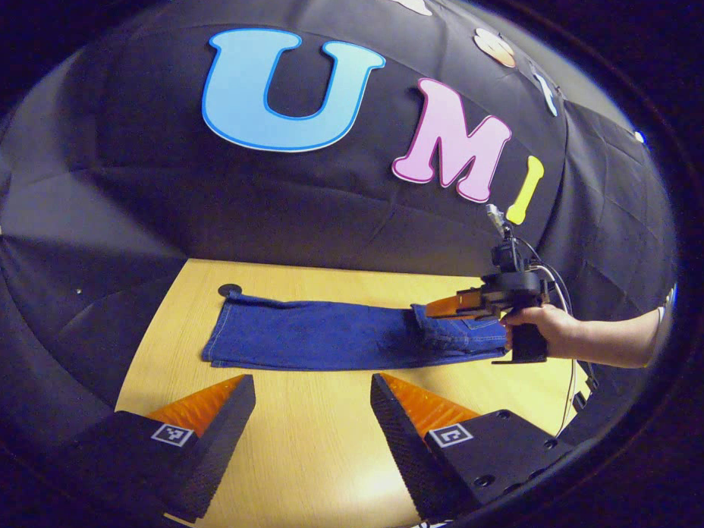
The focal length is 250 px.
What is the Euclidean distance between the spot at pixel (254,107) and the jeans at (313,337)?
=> approximately 47.8 centimeters
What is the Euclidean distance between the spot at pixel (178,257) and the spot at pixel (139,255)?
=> approximately 10.2 centimeters
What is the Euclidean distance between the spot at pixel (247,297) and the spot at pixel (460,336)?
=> approximately 47.2 centimeters
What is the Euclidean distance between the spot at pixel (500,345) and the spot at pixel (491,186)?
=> approximately 47.1 centimeters
